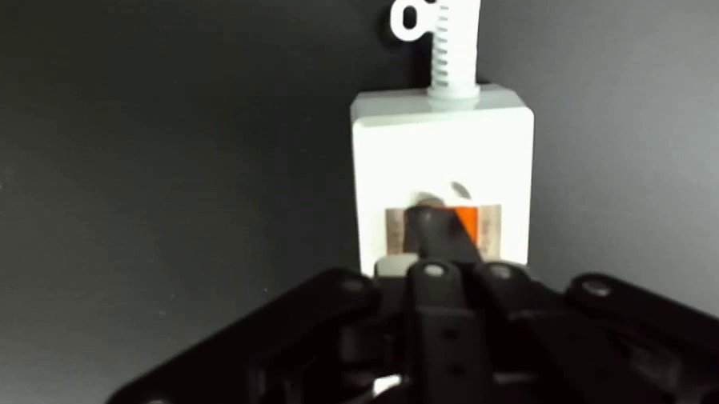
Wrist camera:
Comparing the surface at 138,399 and the surface at 182,28, the smaller distance from the camera belongs to the surface at 138,399.
Looking through the camera, the surface at 577,298 is about 4.8in away.
Measured point to point, the surface at 138,399 and the surface at 577,298 are 3.3in apart.
From the lens, the surface at 442,314 is about 4.1in away.
The z-distance from the camera to the surface at 209,382 is 3.6in.
The distance of the surface at 209,382 from the surface at 112,171 is about 5.5in.
The photo places the surface at 112,171 at a depth of 8.1in.
The camera is separated from the surface at 236,217 by 8.4in.
